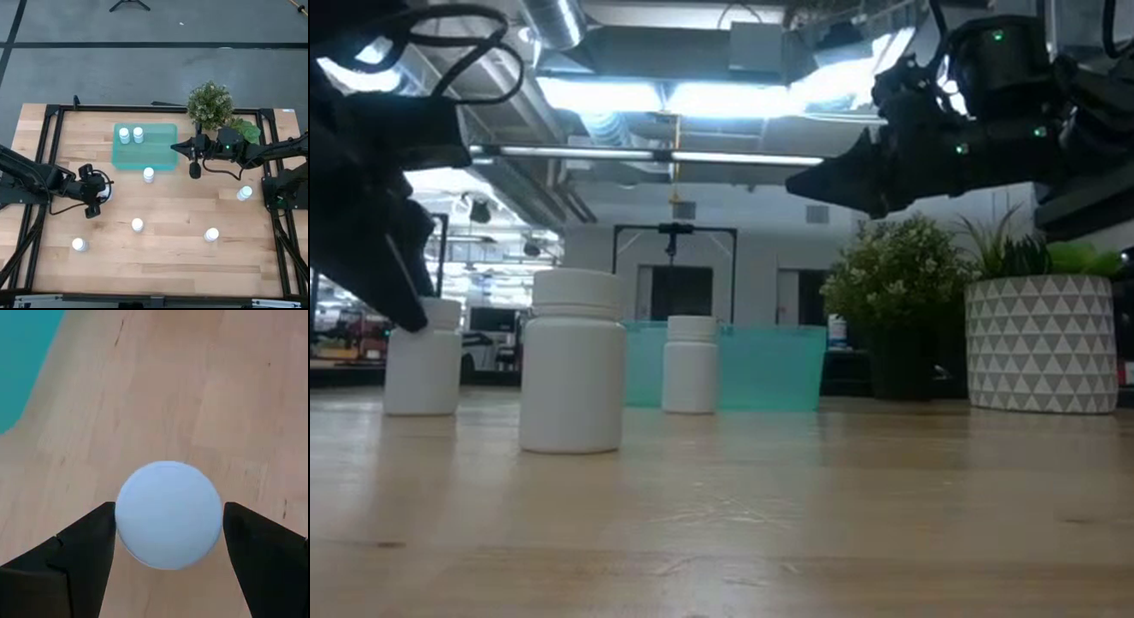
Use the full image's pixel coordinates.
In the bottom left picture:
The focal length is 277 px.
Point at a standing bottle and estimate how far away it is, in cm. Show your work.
Position in the image: (168, 513)
Endpoints: (168, 461), (168, 569)
Size in the image = 569 − 461 = 108 px
Actual size ≈ 3.8 cm
Distance from the camera = focal length × actual size ÷ size in the image = 277 × 3.8 ÷ 108 = 9.7 cm
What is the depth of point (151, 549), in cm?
9.5
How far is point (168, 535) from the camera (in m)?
0.096
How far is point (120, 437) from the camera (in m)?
0.178
